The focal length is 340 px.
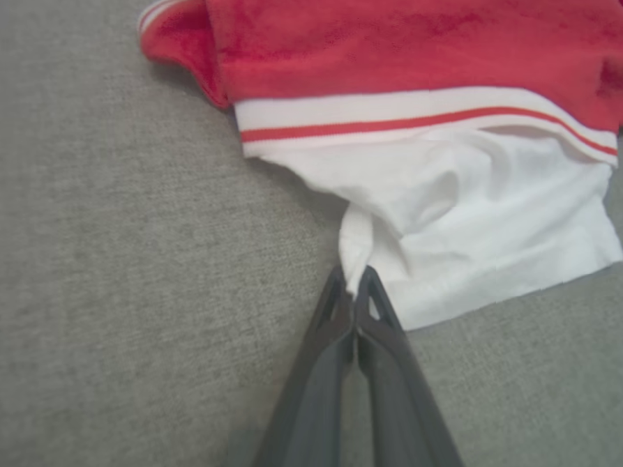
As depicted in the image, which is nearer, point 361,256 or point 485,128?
point 361,256

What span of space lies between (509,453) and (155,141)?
15.0 cm

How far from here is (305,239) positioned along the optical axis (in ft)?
0.368

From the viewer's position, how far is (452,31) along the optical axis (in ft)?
0.412

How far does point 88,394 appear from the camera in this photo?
0.084 metres

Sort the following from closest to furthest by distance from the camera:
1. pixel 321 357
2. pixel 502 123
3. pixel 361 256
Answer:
pixel 321 357
pixel 361 256
pixel 502 123

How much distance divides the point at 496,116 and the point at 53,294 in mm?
148

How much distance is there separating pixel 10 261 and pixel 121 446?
5.4 centimetres

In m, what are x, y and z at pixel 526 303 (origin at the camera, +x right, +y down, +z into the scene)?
(0.082, 0.027, 0.120)

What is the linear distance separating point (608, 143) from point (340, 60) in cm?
12.5

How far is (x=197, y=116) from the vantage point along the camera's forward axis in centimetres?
12.7

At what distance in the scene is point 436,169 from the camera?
0.104 meters

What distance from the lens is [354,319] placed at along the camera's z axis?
7.9 cm

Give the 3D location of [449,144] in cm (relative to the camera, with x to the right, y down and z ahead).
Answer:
(4.7, -3.0, 11.2)

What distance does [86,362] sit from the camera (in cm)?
8.7

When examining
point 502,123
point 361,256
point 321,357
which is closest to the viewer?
point 321,357

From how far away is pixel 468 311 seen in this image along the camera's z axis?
11.2 centimetres

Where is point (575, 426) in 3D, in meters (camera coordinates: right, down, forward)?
(0.092, 0.068, 0.103)

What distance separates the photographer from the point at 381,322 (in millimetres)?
78

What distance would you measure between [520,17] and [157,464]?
19.5 centimetres

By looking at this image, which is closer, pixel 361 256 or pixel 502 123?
pixel 361 256

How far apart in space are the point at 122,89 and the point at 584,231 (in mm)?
184

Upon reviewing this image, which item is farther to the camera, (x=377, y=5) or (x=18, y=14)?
(x=18, y=14)
